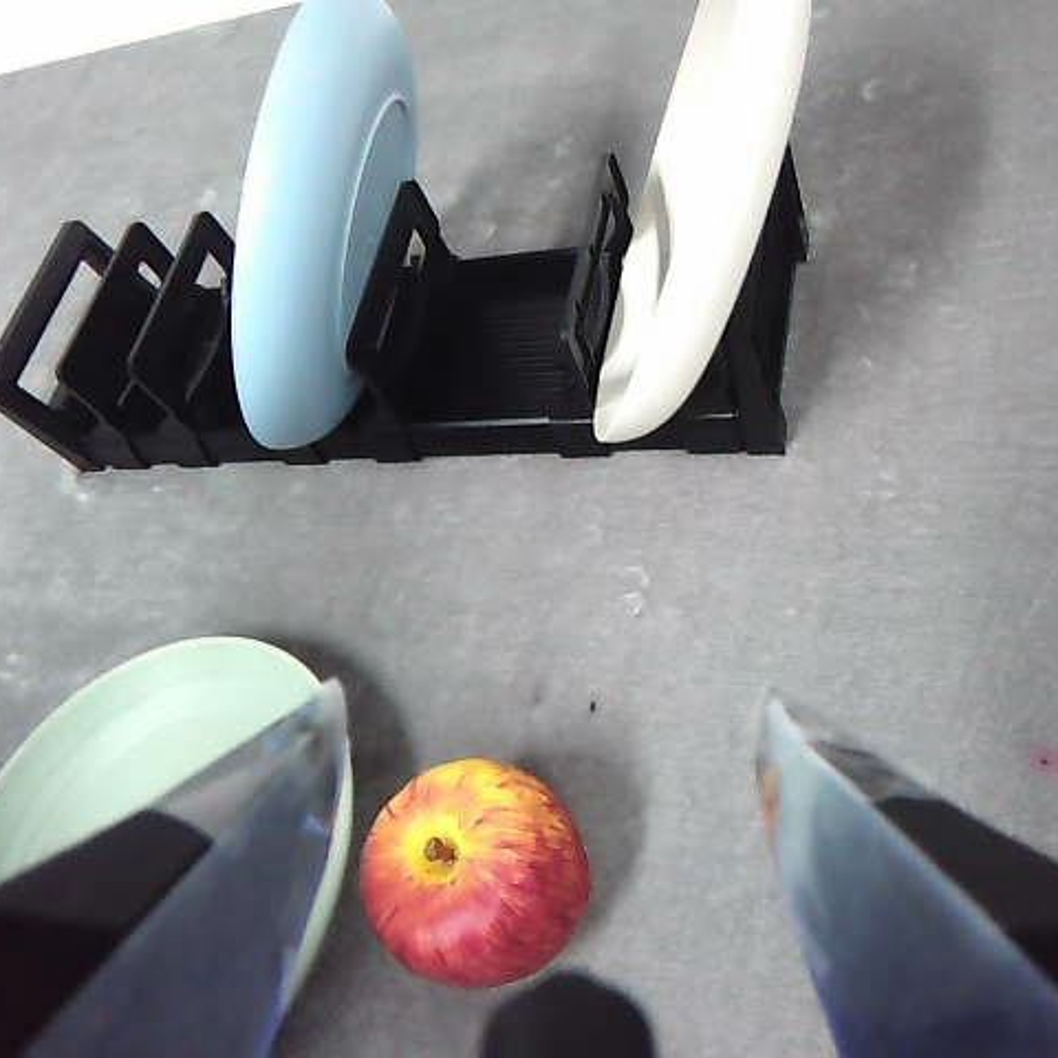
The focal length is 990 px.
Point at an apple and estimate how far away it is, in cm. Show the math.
Location: (474, 869)
Endpoints: (422, 772), (525, 977)
Apparent size = √((525 − 422)² + (977 − 772)²) = 229 px
Real size ≈ 7.1 cm
Distance from the camera = focal length × real size / apparent size = 990 × 7.1 / 229 = 30.7 cm
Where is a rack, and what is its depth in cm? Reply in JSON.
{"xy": [470, 364], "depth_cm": 49.3}
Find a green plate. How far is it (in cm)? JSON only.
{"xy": [109, 761], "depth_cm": 45.5}
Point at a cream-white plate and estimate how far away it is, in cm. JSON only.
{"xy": [715, 201], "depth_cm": 28.5}
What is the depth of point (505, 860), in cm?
30.5
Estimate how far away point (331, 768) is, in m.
0.231
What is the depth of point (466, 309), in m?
0.512
